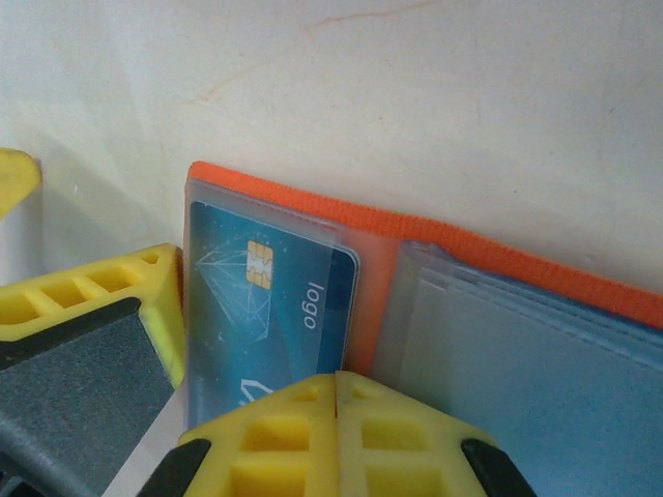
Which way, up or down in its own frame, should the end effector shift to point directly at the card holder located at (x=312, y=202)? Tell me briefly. You'd move up.
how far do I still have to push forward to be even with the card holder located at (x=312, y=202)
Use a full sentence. The forward distance from the fingertips along the tool axis to the card holder located at (x=312, y=202) is 2.0 cm.
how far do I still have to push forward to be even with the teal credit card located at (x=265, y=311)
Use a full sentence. The forward distance from the fingertips along the tool axis to the teal credit card located at (x=265, y=311) is 1.6 cm.
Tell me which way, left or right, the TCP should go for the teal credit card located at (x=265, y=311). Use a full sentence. The side of the gripper that the teal credit card located at (x=265, y=311) is on is the left.
